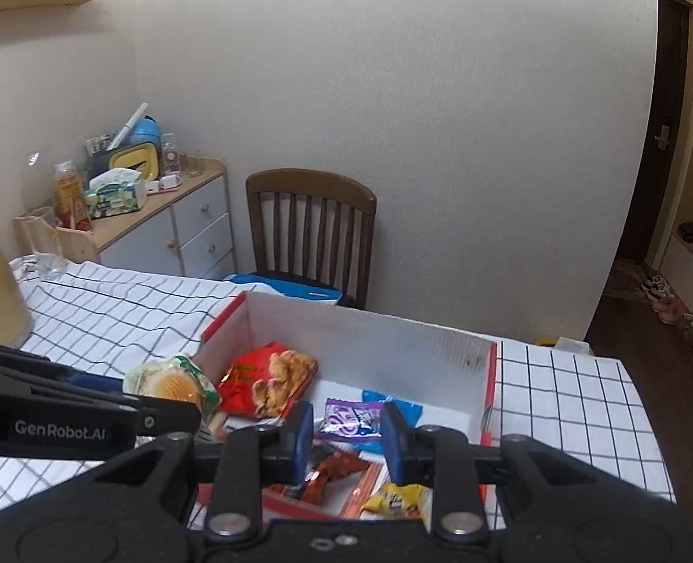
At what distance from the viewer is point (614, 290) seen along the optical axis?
2.161 metres

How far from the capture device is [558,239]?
109.6 cm

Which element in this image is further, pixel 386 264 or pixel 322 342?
pixel 386 264

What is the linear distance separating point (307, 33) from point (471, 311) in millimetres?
1031

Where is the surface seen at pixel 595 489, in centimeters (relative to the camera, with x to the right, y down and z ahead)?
(4.8, 3.8, 5.6)

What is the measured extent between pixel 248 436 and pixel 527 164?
1.137 m

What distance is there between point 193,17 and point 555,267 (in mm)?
1407

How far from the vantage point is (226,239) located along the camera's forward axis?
51.85 inches

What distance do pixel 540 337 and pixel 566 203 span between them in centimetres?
49.8

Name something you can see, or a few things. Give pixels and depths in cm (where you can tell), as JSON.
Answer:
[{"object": "yellow wrapped sweet", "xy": [399, 499], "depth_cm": 27.4}, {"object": "small purple foil sachet", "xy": [349, 420]}]

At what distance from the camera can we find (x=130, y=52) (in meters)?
1.039

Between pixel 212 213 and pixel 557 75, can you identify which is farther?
pixel 212 213

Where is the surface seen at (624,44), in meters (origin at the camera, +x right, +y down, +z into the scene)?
(0.764, -0.689, 0.745)

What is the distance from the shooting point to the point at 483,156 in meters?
1.039

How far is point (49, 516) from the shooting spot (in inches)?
1.72

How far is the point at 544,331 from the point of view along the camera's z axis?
1263mm

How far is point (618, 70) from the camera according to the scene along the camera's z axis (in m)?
0.792

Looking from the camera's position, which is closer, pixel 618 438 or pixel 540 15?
pixel 618 438
